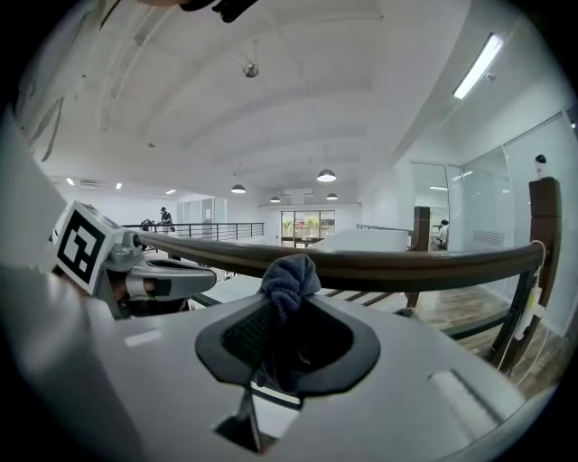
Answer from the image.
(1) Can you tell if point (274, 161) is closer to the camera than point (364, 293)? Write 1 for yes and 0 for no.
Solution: 0
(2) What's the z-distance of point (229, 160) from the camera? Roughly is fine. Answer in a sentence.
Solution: In camera coordinates, point (229, 160) has a depth of 457cm.
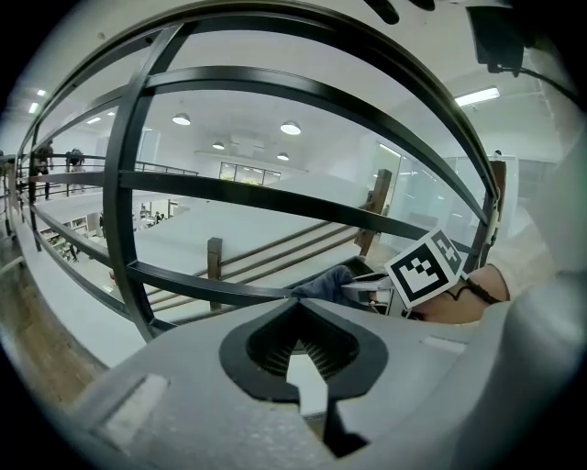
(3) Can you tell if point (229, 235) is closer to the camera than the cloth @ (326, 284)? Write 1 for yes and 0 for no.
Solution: 0
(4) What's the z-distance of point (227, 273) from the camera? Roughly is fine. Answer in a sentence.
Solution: In camera coordinates, point (227, 273) has a depth of 172cm.
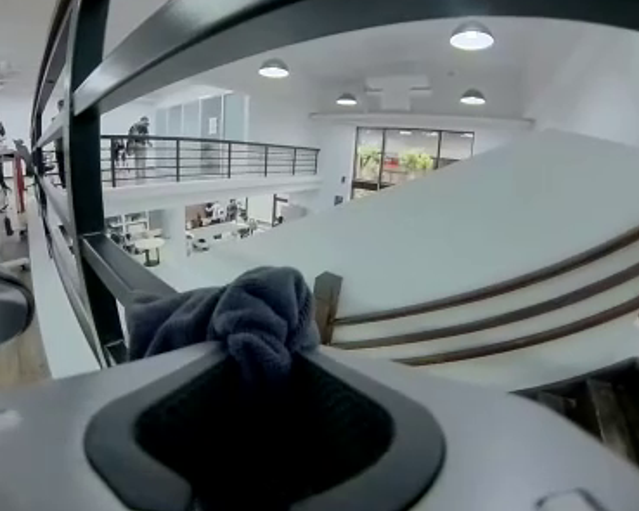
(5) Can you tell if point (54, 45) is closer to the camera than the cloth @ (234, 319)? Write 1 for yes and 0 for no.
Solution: 0
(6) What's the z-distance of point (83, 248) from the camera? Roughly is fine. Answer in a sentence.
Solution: In camera coordinates, point (83, 248) has a depth of 23cm.
